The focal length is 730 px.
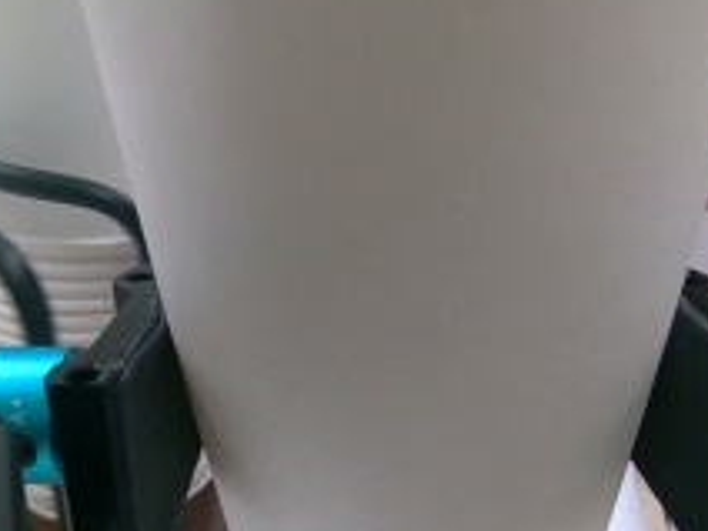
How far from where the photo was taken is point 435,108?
0.055 m

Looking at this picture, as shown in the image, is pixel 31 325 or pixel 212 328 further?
pixel 31 325

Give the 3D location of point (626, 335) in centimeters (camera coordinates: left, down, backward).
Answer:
(-2.7, 0.7, -7.3)

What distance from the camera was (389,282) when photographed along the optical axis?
63 millimetres

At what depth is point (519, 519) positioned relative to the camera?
81mm

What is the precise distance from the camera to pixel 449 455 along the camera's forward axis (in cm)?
7.4

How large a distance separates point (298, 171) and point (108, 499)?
45 mm

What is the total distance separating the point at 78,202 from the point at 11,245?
0.077 ft

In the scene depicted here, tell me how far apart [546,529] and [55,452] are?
0.057m

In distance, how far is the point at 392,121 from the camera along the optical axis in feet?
0.182

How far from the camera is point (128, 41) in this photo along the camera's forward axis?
61 millimetres

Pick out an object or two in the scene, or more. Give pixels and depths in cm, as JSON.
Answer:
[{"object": "cup", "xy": [422, 265], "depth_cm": 6.2}]

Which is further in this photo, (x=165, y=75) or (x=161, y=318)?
(x=161, y=318)

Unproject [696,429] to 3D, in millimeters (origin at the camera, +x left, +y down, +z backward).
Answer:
(-41, 20, -87)

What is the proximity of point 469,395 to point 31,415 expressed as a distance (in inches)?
1.95

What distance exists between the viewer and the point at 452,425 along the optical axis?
0.072 m

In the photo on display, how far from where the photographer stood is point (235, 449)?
83 mm
